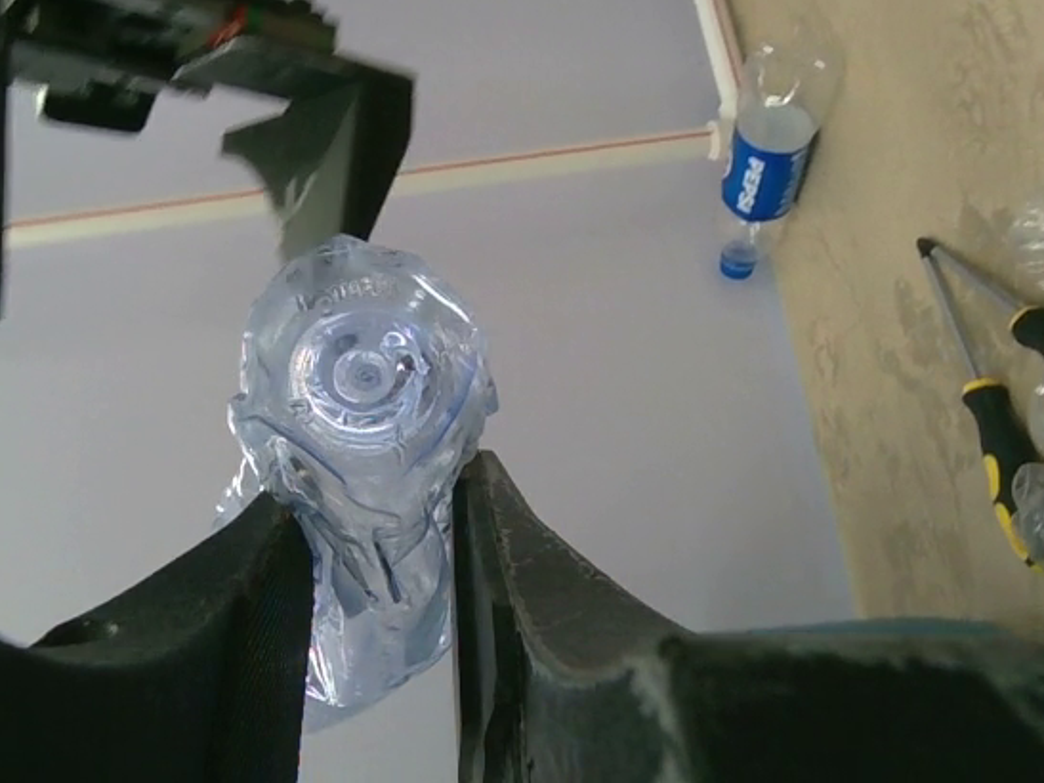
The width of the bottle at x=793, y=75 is 57 millimeters.
